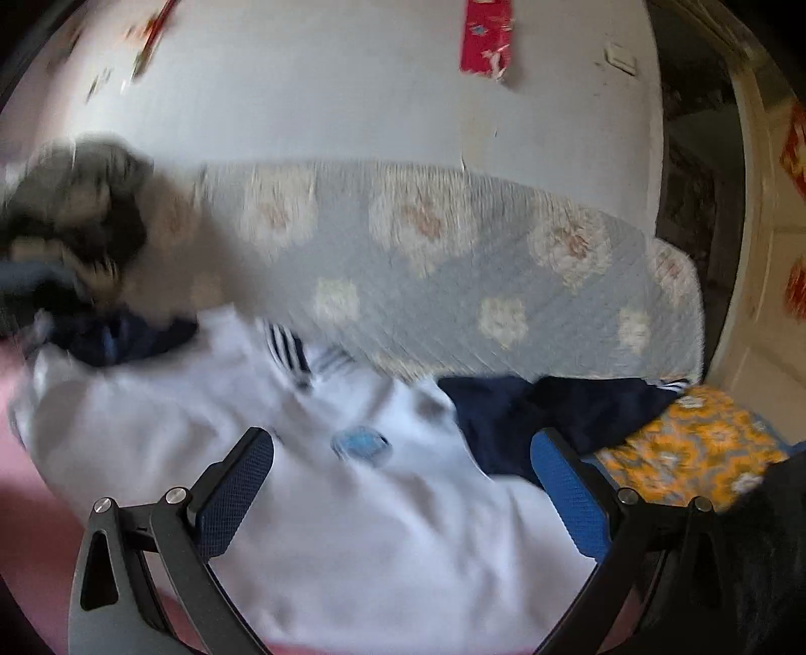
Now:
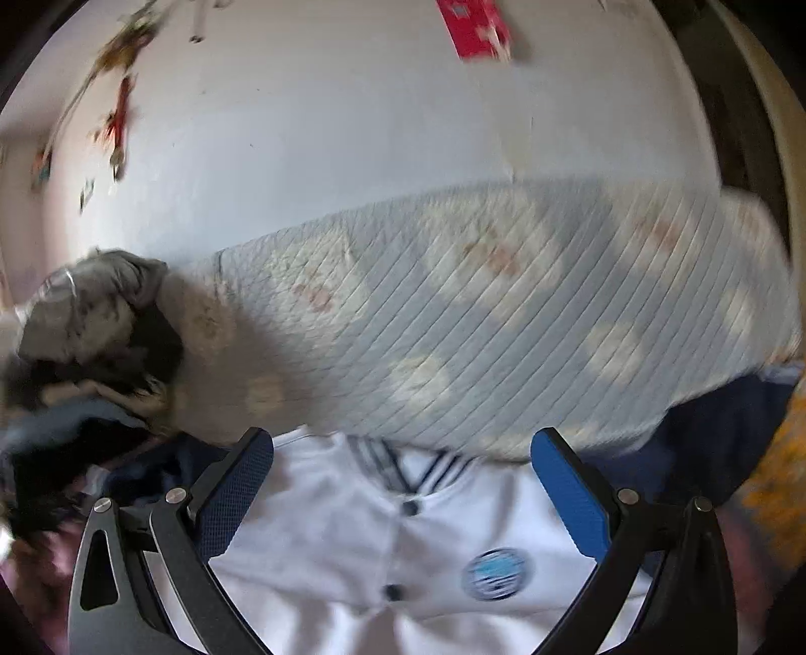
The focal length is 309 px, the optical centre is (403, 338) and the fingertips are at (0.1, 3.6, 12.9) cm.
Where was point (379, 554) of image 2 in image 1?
[268, 408]
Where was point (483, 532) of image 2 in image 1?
[356, 414]
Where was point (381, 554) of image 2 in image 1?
[269, 409]
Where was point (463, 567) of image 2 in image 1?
[334, 433]
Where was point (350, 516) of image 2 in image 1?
[252, 380]
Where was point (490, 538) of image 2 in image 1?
[360, 419]
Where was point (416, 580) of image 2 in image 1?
[295, 432]
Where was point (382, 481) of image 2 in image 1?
[285, 360]
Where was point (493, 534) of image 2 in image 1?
[364, 417]
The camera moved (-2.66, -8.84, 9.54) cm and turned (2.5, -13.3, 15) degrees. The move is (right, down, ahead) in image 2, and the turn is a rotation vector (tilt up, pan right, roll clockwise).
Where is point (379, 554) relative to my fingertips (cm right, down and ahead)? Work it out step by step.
Same point in image 1: (268, 408)
Lens distortion: too large to triangulate
Depth ≈ 24.7 cm
Right of the camera ≈ -2.3 cm
Down from the camera ≈ 21.0 cm
Offset = (right, down, depth) - fingertips = (-2.3, 21.0, 24.7) - (0.1, 3.6, 12.9) = (-2.4, 17.4, 11.8) cm
Is that point where the fingertips would close? no
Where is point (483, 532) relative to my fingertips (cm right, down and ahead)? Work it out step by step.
Same point in image 1: (356, 414)
Lens distortion: too large to triangulate
Depth ≈ 26.1 cm
Right of the camera ≈ 8.2 cm
Down from the camera ≈ 19.7 cm
Offset = (right, down, depth) - fingertips = (8.2, 19.7, 26.1) - (0.1, 3.6, 12.9) = (8.1, 16.1, 13.2) cm
Is that point where the fingertips would close? no
